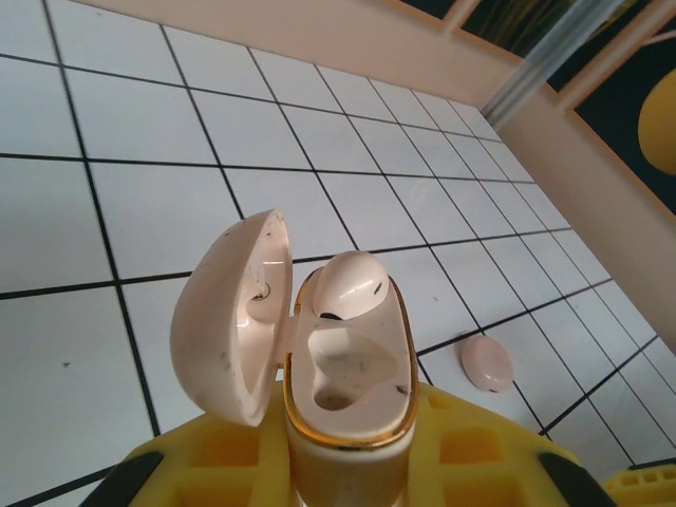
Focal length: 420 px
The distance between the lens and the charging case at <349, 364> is 0.08 metres.
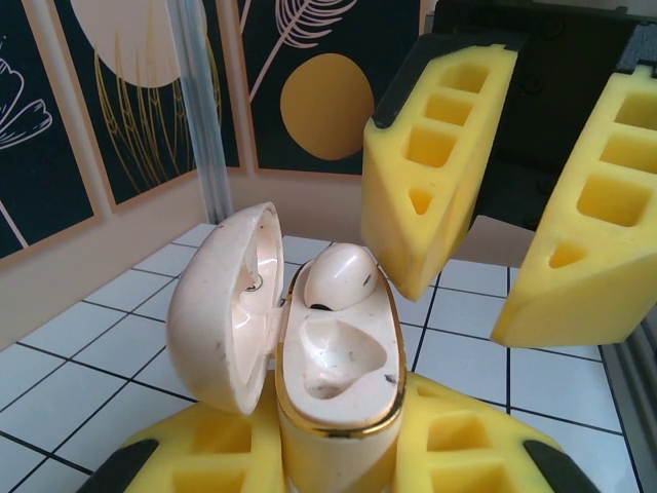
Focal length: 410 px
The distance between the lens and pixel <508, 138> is 0.13 metres.
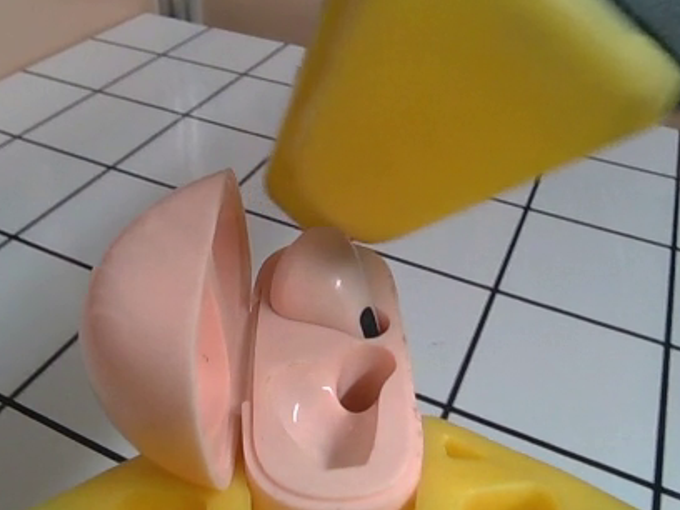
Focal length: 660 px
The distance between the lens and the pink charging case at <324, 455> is 0.08 metres.
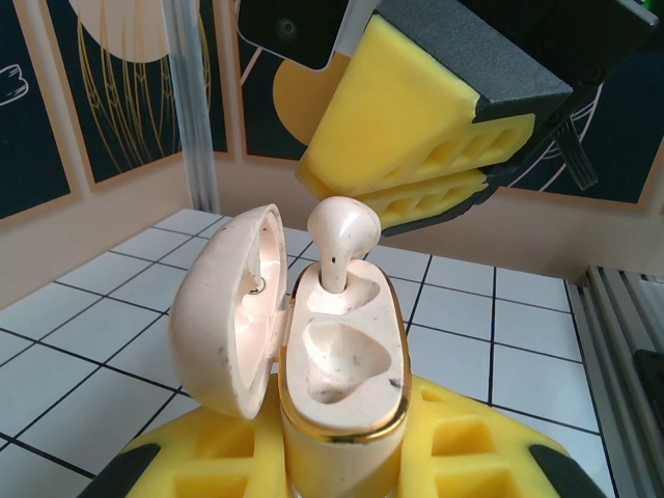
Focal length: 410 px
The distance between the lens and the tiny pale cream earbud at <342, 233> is 0.09 metres.
